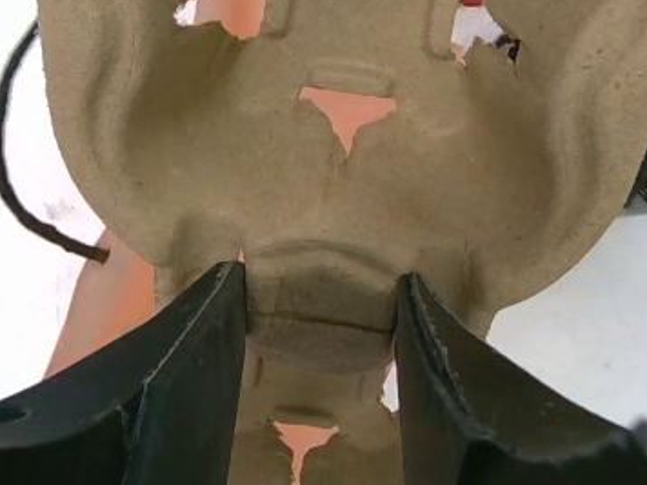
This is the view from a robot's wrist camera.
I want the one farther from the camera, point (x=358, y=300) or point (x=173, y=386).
Point (x=358, y=300)

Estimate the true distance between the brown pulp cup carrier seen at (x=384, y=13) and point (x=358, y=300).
Approx. 6.0 cm

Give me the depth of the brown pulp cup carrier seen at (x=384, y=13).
Approx. 14.6 cm

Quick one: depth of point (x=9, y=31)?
Approx. 53.3 cm

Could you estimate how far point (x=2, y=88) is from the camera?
Approx. 52.7 cm

